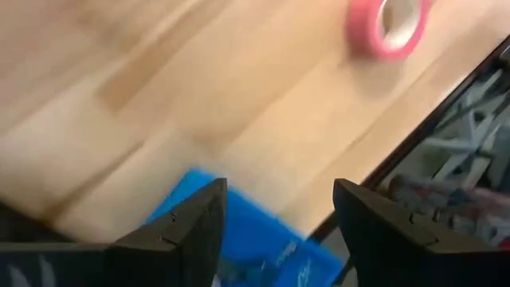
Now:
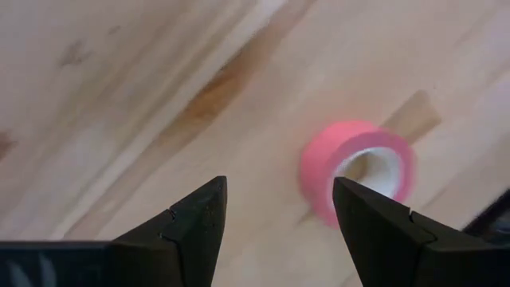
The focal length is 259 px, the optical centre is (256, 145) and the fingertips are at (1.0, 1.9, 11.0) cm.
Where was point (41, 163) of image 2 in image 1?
out of view
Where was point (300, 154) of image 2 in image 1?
[347, 7]
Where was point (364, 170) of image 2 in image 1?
[392, 16]
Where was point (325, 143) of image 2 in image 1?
out of view
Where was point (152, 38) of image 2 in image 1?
out of view
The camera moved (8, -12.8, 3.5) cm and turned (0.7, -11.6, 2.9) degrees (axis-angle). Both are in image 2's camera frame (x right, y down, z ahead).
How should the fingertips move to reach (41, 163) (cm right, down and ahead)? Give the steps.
In image 1: out of view, so can't triangulate
Depth by eye ≈ 12.4 cm
Right of the camera ≈ -10.5 cm
Down from the camera ≈ 0.9 cm
Offset = (right, down, depth) - fingertips = (-10.5, 0.9, 12.4) - (1.0, 1.9, 11.0) = (-11.5, -1.0, 1.4) cm
Between the fingers? no
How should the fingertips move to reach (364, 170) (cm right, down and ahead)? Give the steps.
In image 1: (392, 16)
Lens distortion: small
With the camera's turn undone = (392, 16) rotated by (-0.7, 11.6, -2.9) degrees = (459, -7)
Disparity in y = -7 - 170 = -177 px
Pixels from centre = -7 - 145 = -152 px
Depth = (focal length · move down - pixels from centre · move ahead) / disparity = (259 · (-12.8) - (-152) · 3.5) / (-177) = (-3315.2 - (-532)) / (-177) = -2783.2 / (-177) = 15.7 cm
Right of the camera = (x - centre x) · depth / focal length = (364 - 256) · 15.7 / 259 = 6.5 cm
Down from the camera = (y - centre y) · depth / focal length = (170 - 145) · 15.7 / 259 = 1.5 cm
Offset = (right, down, depth) - fingertips = (6.5, 1.5, 15.7) - (1.0, 1.9, 11.0) = (5.5, -0.4, 4.7) cm
Between the fingers? no
